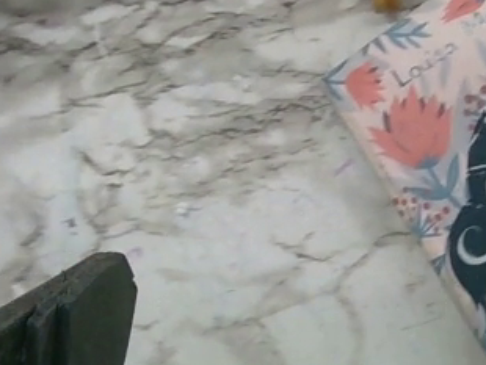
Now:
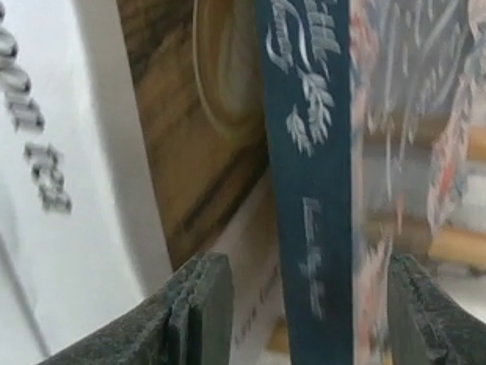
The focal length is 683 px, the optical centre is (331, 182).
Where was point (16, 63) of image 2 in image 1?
out of view
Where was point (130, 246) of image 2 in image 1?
out of view
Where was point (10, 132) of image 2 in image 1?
out of view
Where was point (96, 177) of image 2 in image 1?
out of view
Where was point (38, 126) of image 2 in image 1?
out of view
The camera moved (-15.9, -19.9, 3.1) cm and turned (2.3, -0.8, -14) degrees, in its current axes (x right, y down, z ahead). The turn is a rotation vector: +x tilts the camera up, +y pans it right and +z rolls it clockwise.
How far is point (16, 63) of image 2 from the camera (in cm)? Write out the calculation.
In image 1: out of view, so can't triangulate
Estimated depth ≈ 13.0 cm
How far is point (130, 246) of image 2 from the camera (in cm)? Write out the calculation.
In image 1: out of view, so can't triangulate
Estimated depth ≈ 15.6 cm
